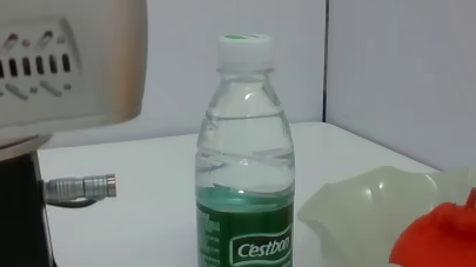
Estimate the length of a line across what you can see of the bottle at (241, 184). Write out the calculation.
True size ≈ 5.6 cm
Edge pixels: (196, 184), (293, 184)
Size in pixels = 293 - 196 = 97 px
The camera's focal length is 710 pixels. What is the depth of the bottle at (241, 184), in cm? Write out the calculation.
Distance from the camera = focal length * true size / size in pixels = 710 * 5.6 / 97 = 41.0 cm
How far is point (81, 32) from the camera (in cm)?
20.6
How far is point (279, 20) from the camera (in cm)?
88.8
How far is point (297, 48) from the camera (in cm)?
90.9
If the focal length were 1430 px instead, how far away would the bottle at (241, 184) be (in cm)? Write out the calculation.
Distance from the camera = focal length * true size / size in pixels = 1430 * 5.6 / 97 = 82.6 cm
